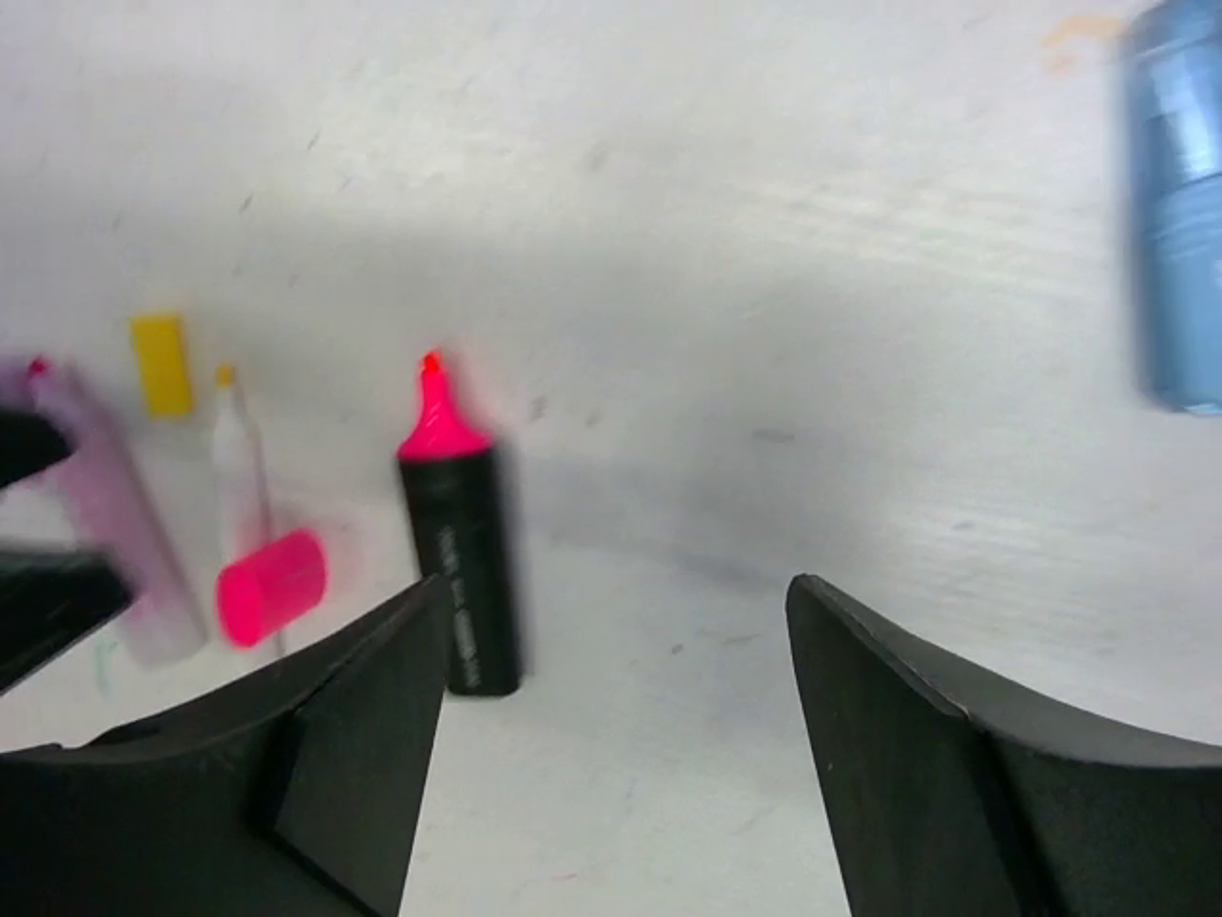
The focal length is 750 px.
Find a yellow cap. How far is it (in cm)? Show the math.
Pixel: (159, 344)
Opposite edges: (153, 314), (169, 414)
Size in pixels = √((169 − 153)² + (414 − 314)²) = 101 px
Real size ≈ 2.9 cm
Depth = focal length × real size / size in pixels = 750 × 2.9 / 101 = 21.5 cm
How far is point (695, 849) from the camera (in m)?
0.224
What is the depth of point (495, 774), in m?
0.233
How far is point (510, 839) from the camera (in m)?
0.238
